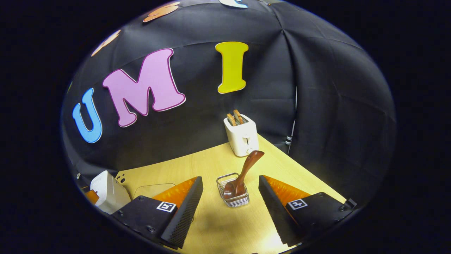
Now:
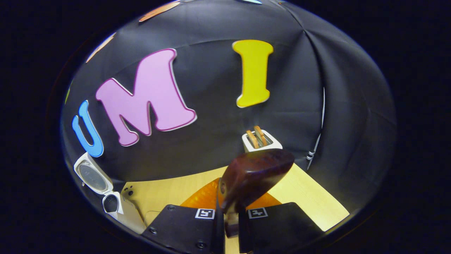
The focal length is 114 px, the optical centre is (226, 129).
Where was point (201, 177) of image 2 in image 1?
[188, 160]
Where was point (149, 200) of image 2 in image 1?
[140, 184]
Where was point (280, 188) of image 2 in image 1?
[258, 162]
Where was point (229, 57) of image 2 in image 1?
[213, 55]
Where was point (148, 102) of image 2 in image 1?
[149, 87]
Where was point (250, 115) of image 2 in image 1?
[230, 102]
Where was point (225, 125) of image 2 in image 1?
[208, 109]
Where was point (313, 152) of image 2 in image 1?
[290, 137]
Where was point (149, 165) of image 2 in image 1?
[142, 147]
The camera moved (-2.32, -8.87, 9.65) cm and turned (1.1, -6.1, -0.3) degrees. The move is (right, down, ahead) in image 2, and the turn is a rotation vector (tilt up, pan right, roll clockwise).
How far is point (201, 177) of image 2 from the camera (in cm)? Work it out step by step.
Same point in image 1: (188, 160)
Lens distortion: too large to triangulate
Estimated depth ≈ 55.1 cm
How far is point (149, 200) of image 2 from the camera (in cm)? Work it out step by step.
Same point in image 1: (140, 184)
Lens distortion: too large to triangulate
Estimated depth ≈ 38.5 cm
